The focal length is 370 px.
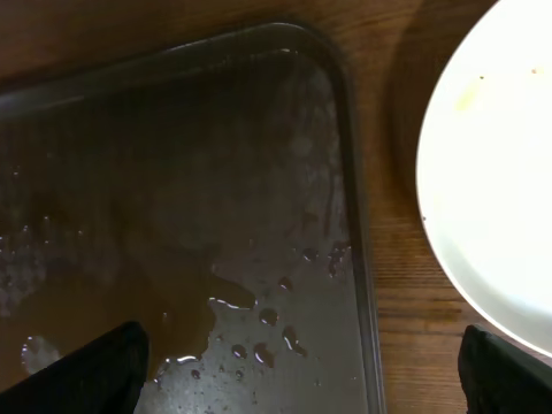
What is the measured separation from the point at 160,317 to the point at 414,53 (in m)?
0.244

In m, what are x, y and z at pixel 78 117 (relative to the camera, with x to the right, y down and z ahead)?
(-0.148, -0.067, 0.290)

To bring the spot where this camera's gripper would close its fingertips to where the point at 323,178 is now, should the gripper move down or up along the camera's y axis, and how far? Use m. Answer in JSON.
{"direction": "up", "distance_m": 0.051}

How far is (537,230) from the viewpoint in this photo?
0.178m

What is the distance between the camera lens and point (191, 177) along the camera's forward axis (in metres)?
0.258

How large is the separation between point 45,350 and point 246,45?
299 mm

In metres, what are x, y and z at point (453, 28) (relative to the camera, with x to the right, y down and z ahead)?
(0.094, -0.095, 0.190)

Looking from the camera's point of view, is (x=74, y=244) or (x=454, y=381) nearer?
(x=454, y=381)

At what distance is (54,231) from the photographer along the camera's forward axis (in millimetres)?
311

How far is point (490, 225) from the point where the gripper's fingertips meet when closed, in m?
0.139

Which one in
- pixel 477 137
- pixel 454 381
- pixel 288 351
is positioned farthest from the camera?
pixel 288 351

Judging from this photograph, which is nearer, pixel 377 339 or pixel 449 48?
pixel 449 48

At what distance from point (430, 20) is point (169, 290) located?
239 mm

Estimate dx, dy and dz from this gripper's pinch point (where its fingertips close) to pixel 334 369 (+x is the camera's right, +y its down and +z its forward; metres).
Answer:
(0.030, 0.068, 0.138)

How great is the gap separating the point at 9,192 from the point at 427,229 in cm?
33.2

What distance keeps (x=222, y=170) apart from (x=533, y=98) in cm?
17.9

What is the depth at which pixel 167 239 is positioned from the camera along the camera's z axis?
0.886 ft

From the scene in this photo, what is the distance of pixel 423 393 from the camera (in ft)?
0.699

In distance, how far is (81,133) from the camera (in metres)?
0.291

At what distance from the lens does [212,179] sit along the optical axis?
252 millimetres

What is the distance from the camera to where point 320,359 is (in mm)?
235

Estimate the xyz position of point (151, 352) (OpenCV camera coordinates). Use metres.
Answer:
(-0.093, 0.109, 0.285)

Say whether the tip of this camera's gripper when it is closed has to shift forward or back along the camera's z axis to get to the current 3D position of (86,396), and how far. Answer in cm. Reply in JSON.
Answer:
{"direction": "back", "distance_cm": 2.1}

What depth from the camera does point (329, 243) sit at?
0.741ft

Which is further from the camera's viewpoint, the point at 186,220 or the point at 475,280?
the point at 186,220

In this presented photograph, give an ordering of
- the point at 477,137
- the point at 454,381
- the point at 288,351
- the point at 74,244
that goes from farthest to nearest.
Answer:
the point at 74,244 > the point at 288,351 > the point at 454,381 > the point at 477,137

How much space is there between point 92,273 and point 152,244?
0.064 meters
